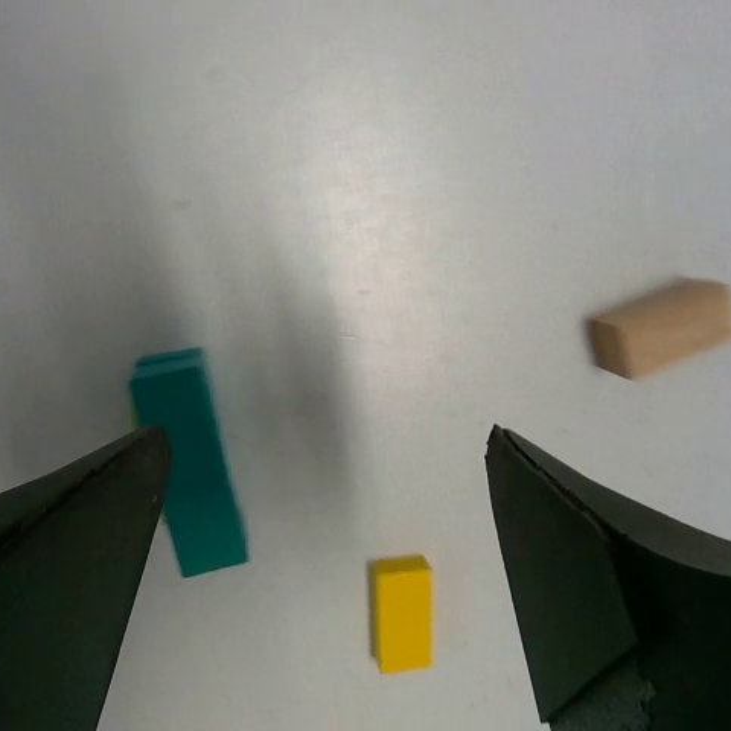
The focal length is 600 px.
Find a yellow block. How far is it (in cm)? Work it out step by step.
Position in the image: (401, 579)
Opposite edges: (401, 558), (401, 670)
Size in pixels = 670 − 558 = 112 px
Actual size ≈ 5.1 cm
Depth = focal length × actual size / size in pixels = 600 × 5.1 / 112 = 27.3 cm
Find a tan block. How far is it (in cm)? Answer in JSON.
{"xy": [684, 319], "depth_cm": 23.8}
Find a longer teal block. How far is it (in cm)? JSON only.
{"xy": [171, 381], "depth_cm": 19.7}
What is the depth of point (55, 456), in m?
0.233
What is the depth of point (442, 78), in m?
0.227
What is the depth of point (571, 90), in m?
0.236
